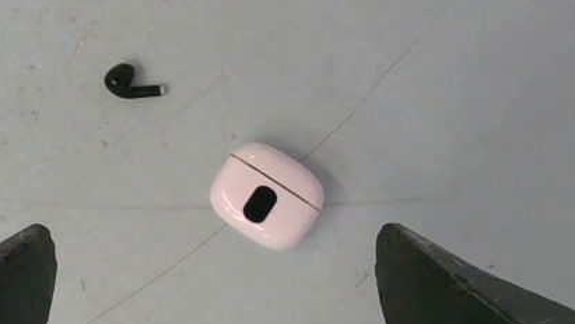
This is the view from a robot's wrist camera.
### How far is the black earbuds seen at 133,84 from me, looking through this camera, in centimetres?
32.3 centimetres

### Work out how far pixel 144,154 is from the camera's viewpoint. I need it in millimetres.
318 millimetres

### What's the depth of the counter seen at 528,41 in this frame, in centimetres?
33.9 centimetres

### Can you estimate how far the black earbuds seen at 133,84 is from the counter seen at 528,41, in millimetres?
213 millimetres

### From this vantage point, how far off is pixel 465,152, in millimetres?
328 millimetres

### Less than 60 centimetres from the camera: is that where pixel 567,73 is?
yes

